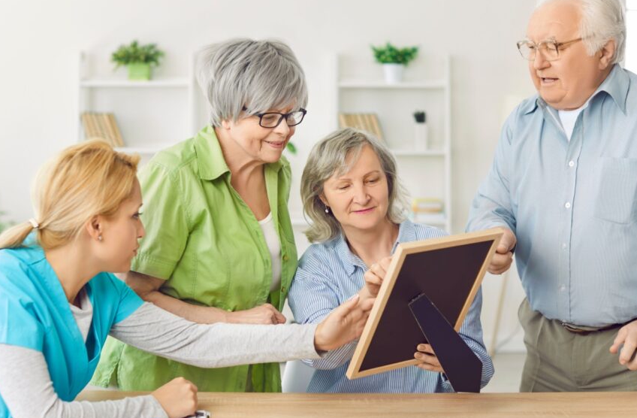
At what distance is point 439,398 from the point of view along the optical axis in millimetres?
1868

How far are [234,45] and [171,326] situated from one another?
0.74 m

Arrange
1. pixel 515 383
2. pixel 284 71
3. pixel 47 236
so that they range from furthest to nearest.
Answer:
pixel 515 383 > pixel 284 71 > pixel 47 236

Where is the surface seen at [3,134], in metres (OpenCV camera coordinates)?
(-2.13, -0.50, 5.45)

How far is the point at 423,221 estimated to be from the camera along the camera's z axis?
5493 millimetres

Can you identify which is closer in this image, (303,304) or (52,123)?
(303,304)

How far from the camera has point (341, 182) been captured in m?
2.21

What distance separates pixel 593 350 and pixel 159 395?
1197 millimetres

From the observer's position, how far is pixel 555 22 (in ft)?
6.93

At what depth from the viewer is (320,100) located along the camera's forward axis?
5.52m

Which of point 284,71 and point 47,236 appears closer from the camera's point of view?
point 47,236

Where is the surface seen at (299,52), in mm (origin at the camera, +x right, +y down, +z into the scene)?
(-130, -1064, 5472)

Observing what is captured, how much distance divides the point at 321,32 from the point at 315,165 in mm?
3405

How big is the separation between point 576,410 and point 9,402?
3.93 feet

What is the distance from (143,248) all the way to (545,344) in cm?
116

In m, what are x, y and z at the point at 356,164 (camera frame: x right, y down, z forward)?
(0.10, -0.12, 2.20)

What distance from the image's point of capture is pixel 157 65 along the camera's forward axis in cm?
543

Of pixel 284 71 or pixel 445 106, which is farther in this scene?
pixel 445 106

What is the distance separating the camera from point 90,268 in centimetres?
171

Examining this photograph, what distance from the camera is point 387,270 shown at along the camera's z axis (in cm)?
167

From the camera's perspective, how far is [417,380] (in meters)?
2.14

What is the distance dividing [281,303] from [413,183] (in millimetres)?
3468

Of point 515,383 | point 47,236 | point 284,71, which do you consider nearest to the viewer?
point 47,236
